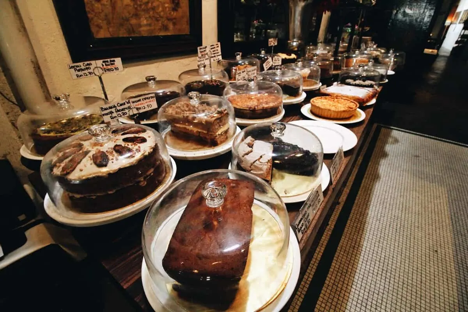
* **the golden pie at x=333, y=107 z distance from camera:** 112.7 centimetres
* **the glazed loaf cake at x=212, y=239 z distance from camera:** 45.3 centimetres
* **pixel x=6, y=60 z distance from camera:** 84.1 centimetres
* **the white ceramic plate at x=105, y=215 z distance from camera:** 56.2 centimetres
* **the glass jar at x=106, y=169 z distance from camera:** 57.2 centimetres
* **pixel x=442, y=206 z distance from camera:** 128.2 centimetres
